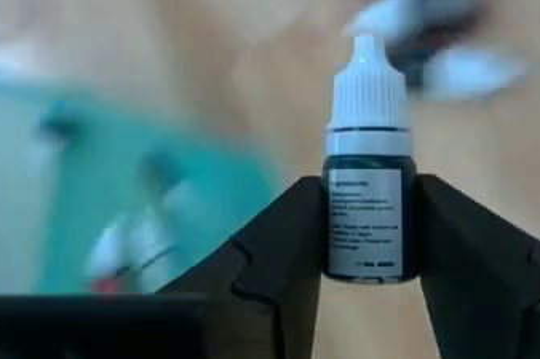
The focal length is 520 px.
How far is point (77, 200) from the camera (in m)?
0.31
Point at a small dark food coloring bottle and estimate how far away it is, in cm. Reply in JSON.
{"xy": [369, 177], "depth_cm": 9.6}
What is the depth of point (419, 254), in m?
0.10
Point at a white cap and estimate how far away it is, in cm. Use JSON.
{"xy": [369, 125], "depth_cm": 9.8}
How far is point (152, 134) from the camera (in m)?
0.27
